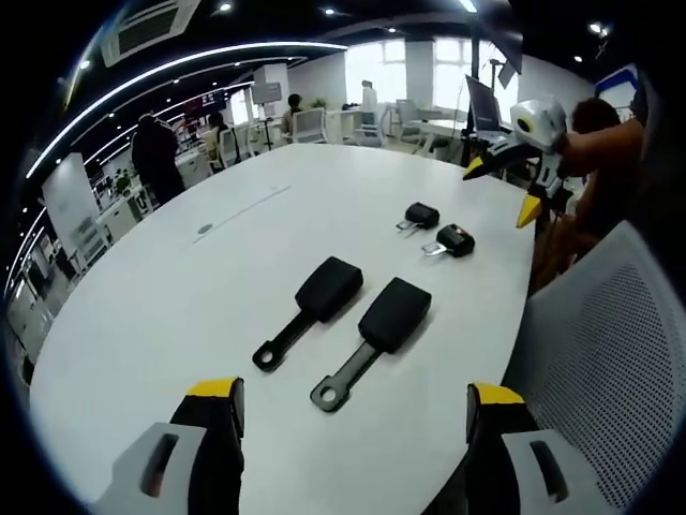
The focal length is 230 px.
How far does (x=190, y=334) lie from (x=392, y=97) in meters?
4.720

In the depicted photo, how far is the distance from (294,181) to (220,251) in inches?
11.59

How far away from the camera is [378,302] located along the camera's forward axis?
0.238m

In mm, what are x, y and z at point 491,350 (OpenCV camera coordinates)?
(157, 86, 213)

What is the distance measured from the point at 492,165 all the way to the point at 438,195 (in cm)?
18.9

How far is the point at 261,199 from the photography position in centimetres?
50.2

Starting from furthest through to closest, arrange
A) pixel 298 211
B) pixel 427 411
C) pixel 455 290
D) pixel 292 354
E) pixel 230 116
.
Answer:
pixel 230 116, pixel 298 211, pixel 455 290, pixel 292 354, pixel 427 411

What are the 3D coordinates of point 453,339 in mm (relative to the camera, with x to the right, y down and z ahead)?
(112, 73, 229)

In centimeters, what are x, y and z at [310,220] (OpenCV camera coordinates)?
(-8.0, -10.0, 41.0)

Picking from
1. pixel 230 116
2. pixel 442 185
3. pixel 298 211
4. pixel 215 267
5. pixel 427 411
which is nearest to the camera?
pixel 427 411

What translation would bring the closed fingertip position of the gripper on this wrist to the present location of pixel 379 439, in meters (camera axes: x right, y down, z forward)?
(0.021, 0.089, 0.048)

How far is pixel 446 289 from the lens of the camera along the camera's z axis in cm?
28.0

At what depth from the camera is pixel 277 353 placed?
224 mm

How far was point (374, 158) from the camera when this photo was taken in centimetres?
67.0

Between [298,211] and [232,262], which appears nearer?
[232,262]

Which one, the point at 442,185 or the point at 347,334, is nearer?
the point at 347,334

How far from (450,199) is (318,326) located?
1.301ft

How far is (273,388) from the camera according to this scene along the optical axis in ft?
0.661

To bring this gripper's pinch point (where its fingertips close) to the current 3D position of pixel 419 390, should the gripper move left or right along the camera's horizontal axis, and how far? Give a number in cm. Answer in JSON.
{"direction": "right", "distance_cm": 6.1}

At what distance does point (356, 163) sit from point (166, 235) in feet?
1.914

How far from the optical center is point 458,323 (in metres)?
0.243

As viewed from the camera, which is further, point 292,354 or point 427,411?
point 292,354

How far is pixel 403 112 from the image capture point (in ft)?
7.681

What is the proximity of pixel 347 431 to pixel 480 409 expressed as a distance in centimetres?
14.1

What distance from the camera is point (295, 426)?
0.572 feet

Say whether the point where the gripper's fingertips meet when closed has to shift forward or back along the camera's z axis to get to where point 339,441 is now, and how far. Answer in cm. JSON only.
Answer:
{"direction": "forward", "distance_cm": 4.9}

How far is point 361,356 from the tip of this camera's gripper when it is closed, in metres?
0.107
